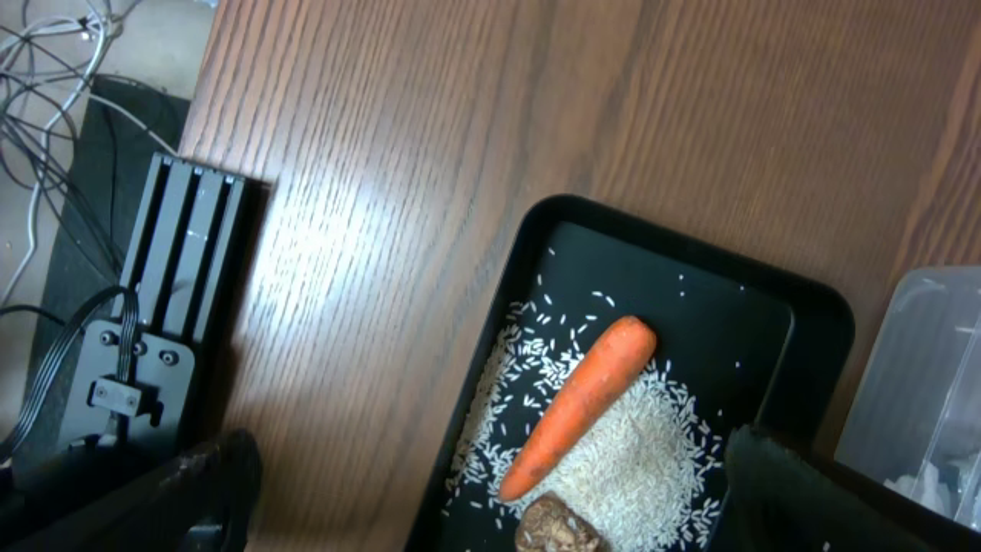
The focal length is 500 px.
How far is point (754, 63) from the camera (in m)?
0.293
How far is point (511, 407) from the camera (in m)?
0.307
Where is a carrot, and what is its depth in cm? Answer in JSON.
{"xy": [610, 367], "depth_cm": 27.7}
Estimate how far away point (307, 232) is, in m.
0.308
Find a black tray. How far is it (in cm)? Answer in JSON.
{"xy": [754, 327], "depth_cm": 29.8}
